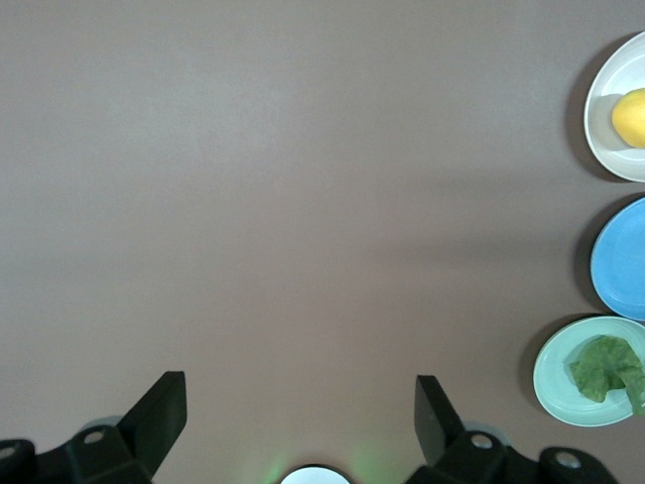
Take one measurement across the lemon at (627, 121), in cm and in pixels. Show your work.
Physical span ≈ 6.3 cm
Edge pixels: (627, 94), (627, 143)
Span in pixels = 143 - 94 = 49 px
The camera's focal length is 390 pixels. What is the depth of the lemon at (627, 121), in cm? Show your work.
Depth = focal length * physical span / span in pixels = 390 * 6.3 / 49 = 50.1 cm
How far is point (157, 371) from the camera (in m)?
0.676
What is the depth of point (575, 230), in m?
0.582
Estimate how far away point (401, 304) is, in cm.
62.4
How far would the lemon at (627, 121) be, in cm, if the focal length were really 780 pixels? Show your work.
Depth = focal length * physical span / span in pixels = 780 * 6.3 / 49 = 100.3 cm
